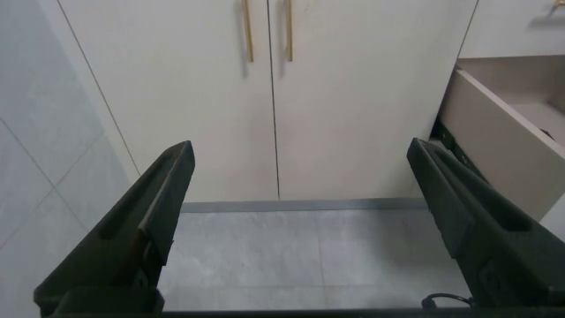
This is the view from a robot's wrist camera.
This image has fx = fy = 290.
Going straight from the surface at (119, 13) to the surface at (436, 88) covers 0.711 m.
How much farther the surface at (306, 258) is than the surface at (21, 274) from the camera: 0.382 m.
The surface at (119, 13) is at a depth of 0.567 m.
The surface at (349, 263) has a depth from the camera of 0.882 m.
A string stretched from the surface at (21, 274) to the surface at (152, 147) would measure 0.382 m.
